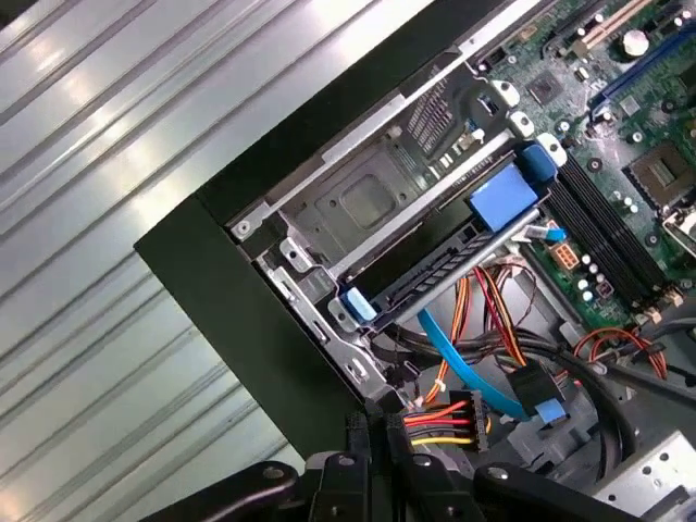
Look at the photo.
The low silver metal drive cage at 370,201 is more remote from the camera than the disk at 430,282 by 15 cm.
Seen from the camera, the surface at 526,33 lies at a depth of 33 cm.
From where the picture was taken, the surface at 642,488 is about 20 cm away.
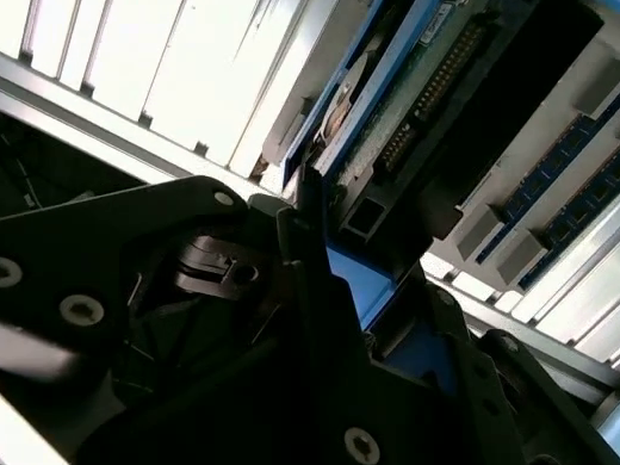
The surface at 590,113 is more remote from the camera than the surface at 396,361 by 15 cm.
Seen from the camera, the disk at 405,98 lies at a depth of 13 cm.
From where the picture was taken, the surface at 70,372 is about 6 cm away.
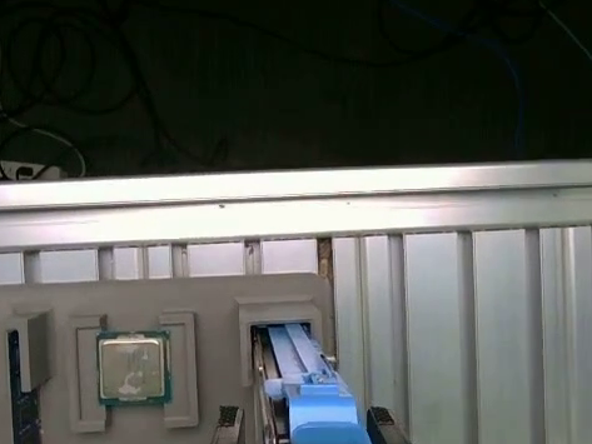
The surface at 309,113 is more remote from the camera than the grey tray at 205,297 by 86 cm.
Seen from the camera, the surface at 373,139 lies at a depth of 114 cm.
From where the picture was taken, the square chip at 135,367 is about 24 cm away.
